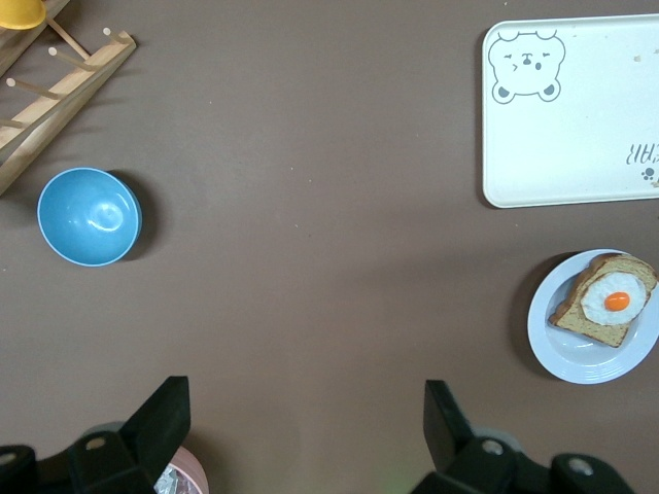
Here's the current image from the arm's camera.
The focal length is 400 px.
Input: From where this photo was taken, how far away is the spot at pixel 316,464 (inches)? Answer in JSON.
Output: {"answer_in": 26.5}
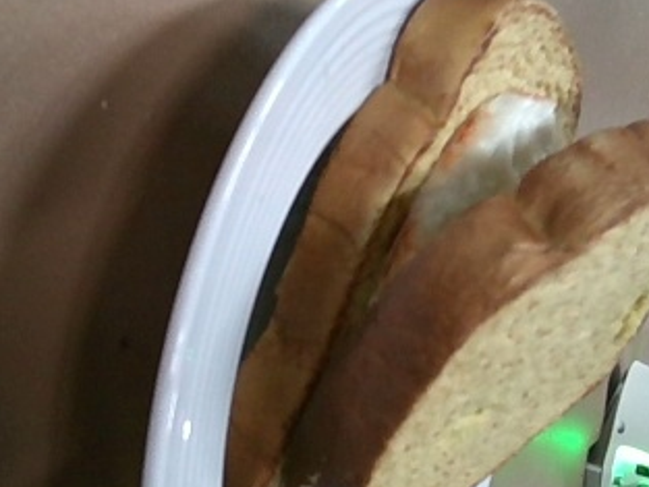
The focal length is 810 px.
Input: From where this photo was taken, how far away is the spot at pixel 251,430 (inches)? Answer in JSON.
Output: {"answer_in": 6.8}
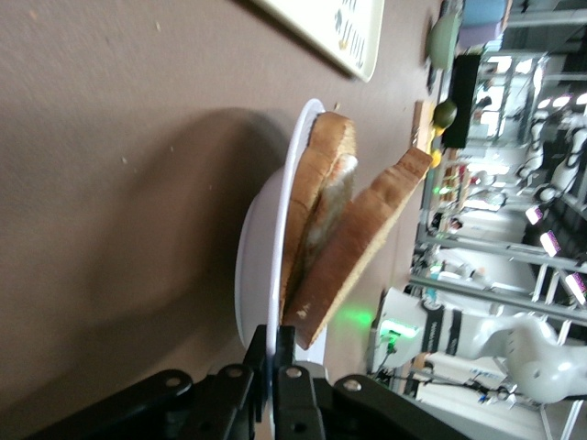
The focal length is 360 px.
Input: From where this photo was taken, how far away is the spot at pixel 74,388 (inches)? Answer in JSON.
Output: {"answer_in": 5.5}
